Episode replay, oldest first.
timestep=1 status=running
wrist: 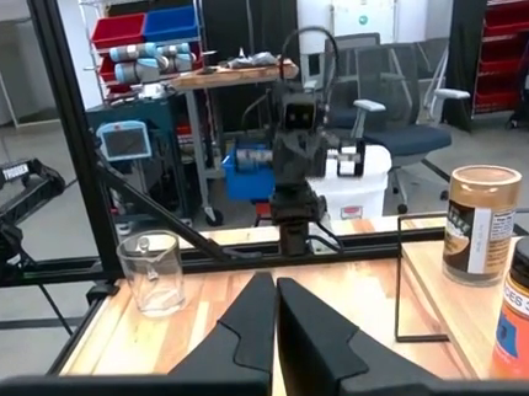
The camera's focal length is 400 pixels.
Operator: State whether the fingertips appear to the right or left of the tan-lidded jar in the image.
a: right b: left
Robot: b
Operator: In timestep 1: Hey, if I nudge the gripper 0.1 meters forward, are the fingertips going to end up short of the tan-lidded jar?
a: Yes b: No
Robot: a
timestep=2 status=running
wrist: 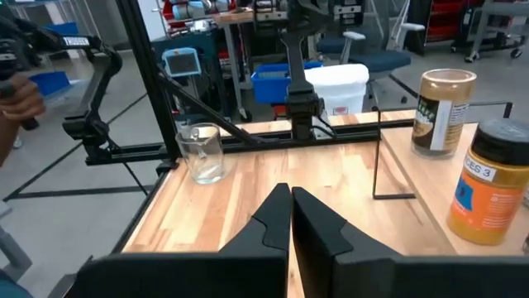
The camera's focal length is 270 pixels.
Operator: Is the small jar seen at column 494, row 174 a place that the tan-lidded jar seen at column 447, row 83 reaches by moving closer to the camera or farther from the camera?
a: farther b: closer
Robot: b
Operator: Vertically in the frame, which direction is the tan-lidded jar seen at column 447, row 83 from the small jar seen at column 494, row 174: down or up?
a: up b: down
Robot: a
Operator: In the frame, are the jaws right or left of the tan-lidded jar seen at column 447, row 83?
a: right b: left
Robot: b
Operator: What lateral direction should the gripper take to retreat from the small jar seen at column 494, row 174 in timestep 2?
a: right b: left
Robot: b
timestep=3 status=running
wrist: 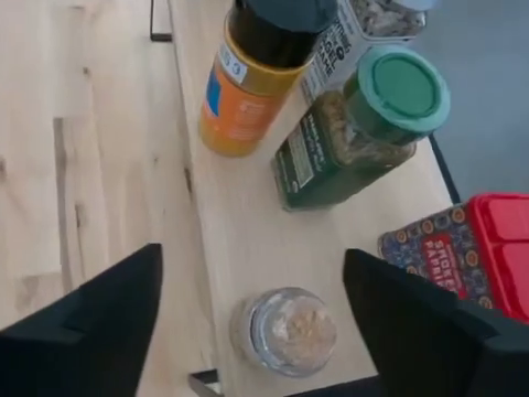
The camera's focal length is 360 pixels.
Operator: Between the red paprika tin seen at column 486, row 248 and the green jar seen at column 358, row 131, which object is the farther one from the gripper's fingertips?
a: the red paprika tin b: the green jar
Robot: a
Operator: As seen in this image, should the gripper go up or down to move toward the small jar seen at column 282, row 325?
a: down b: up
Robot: a
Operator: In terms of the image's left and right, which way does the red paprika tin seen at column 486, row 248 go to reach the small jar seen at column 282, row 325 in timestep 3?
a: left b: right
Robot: a
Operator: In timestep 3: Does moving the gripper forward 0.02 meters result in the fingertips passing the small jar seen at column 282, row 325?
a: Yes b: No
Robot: b
